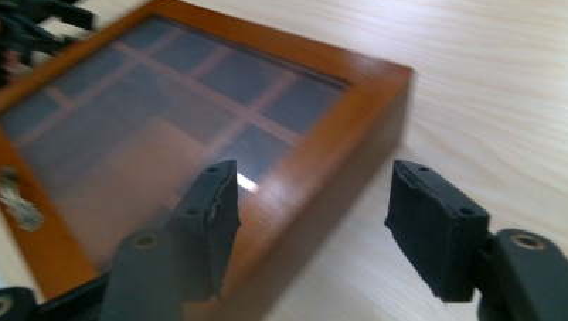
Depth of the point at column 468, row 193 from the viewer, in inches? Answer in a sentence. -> The scene depth at the point at column 468, row 193 is 7.1 in.
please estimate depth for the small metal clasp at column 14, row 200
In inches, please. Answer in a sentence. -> Looking through the camera, the small metal clasp at column 14, row 200 is about 6.5 in away.
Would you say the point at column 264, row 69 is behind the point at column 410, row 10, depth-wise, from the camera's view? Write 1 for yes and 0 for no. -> 0
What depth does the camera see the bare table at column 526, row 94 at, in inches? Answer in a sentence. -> The camera sees the bare table at column 526, row 94 at a depth of 8.4 in.
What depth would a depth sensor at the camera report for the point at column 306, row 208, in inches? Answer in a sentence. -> From the viewpoint of this photo, the point at column 306, row 208 is 5.7 in away.
